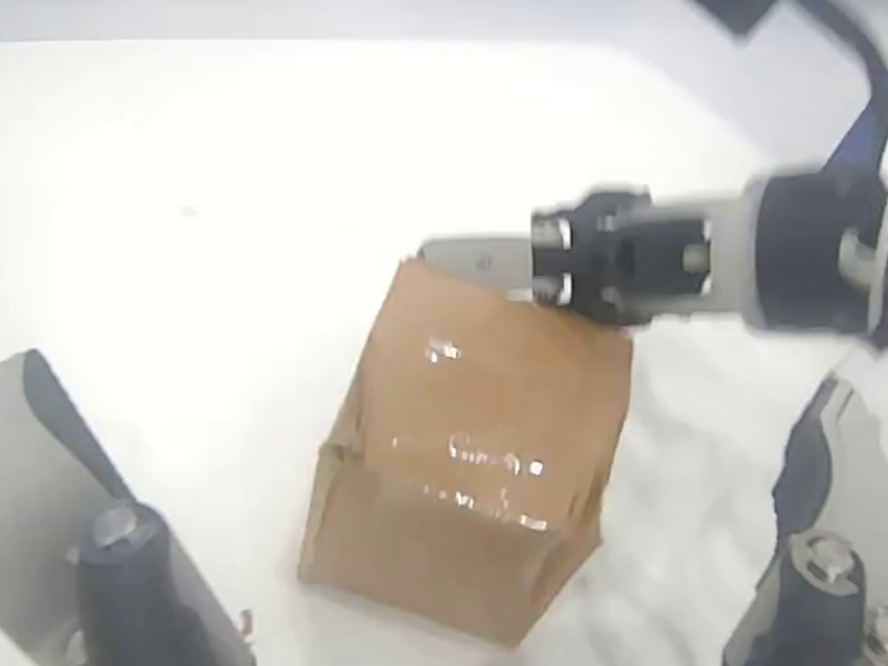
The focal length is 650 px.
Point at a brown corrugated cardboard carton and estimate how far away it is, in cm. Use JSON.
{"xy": [464, 462], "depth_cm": 17.0}
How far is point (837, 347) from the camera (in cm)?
39.7
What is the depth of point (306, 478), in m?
0.243
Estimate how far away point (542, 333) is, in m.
0.206
